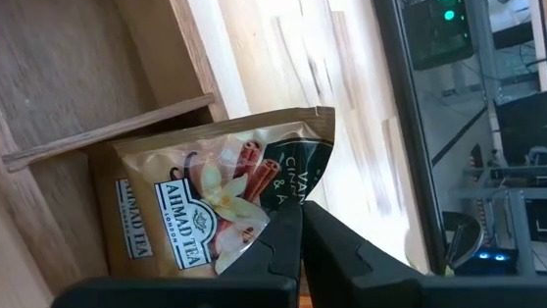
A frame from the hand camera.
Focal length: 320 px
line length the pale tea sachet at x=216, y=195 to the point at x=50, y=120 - 7.4 cm.
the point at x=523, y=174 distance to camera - 271.5 cm.
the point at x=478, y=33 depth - 243.9 cm.
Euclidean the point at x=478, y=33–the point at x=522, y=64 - 43.9 cm.
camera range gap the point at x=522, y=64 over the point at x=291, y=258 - 243.5 cm.
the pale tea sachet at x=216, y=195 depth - 10.8 cm.
